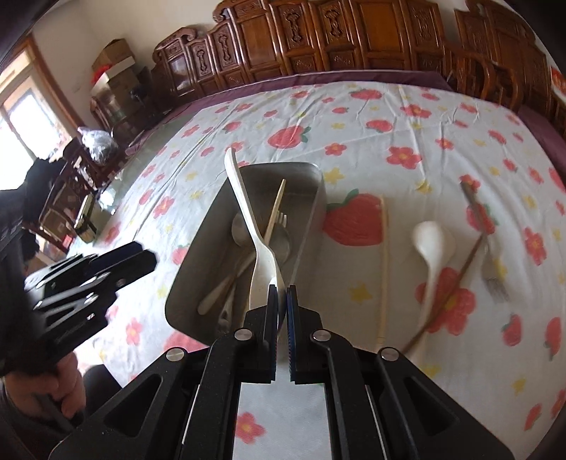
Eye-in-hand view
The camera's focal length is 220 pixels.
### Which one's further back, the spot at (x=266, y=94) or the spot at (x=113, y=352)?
the spot at (x=266, y=94)

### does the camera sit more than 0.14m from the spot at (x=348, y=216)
yep

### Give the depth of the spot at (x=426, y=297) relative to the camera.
0.167m

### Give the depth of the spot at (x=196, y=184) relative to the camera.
0.378m

